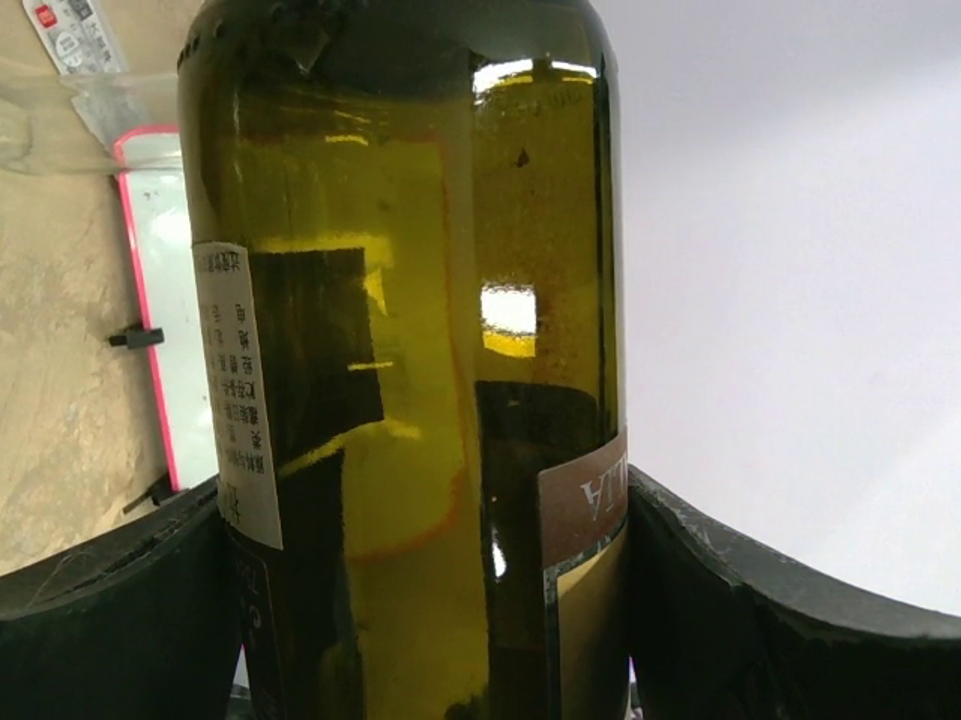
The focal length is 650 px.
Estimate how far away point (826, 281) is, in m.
0.716
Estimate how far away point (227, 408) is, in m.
0.090
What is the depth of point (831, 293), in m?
0.718
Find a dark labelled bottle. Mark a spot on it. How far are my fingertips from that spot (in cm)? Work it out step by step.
Where the fingertips would meet: at (438, 475), depth: about 14.8 cm
Dark labelled bottle: at (398, 123), depth: about 7.7 cm
Ahead = object depth - fingertip depth = 7.7 - 14.8 = -7.1 cm
Right of the fingertips: about -0.1 cm
Down from the fingertips: about -5.4 cm
Total distance = sqrt(ahead^2 + right^2 + down^2) = sqrt((-7.1)^2 + (-0.1)^2 + (-5.4)^2) = 8.9 cm
